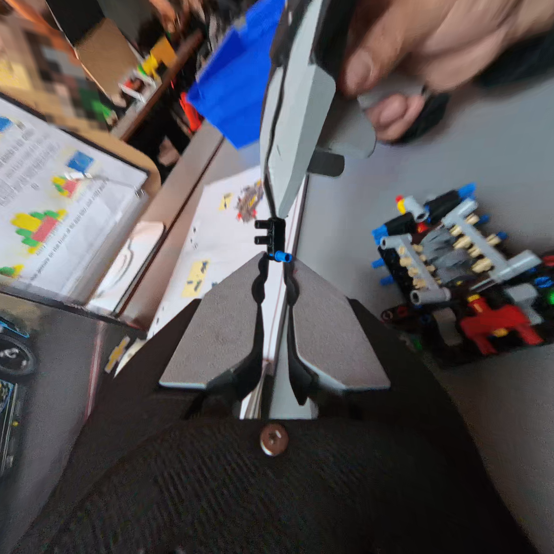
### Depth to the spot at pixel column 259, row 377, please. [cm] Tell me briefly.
8.1 cm, roughly.

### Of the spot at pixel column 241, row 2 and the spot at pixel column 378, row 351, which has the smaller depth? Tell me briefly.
The spot at pixel column 378, row 351, it seems.

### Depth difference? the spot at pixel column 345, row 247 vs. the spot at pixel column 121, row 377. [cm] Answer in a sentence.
I'd say 13.1 cm.

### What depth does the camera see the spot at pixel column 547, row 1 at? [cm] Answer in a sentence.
The depth is 12.8 cm.

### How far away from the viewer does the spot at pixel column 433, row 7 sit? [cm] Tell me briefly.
Around 11.4 cm.

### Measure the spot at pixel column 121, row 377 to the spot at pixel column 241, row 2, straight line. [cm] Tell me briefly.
Looks like 86.8 cm.

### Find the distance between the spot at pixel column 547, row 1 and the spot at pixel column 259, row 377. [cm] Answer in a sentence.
It's about 24.8 cm.

